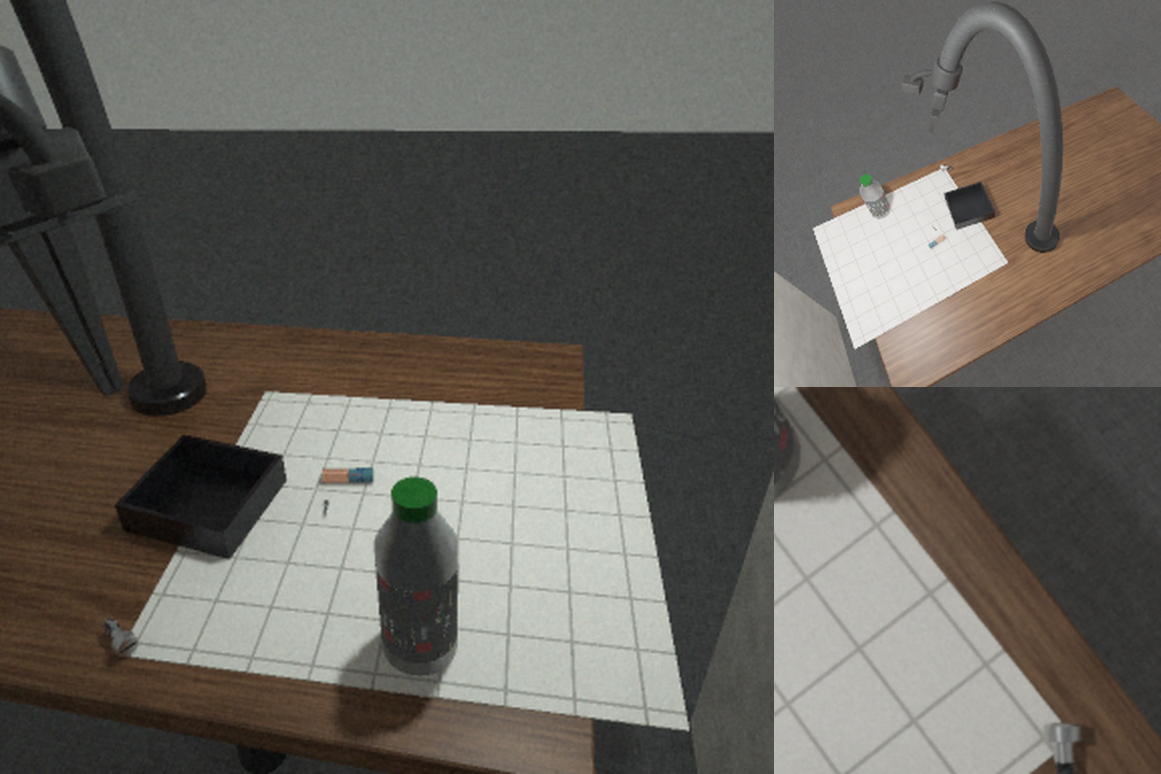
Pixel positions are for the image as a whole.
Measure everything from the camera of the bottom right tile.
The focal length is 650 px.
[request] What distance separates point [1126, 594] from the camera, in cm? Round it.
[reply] 114 cm
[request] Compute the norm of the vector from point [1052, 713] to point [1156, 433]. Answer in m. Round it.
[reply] 0.96 m
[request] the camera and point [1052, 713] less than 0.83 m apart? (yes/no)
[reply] Yes
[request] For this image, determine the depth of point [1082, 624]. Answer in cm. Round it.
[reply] 113 cm
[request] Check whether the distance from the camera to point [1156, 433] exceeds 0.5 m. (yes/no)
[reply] Yes
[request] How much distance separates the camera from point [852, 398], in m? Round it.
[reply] 0.37 m
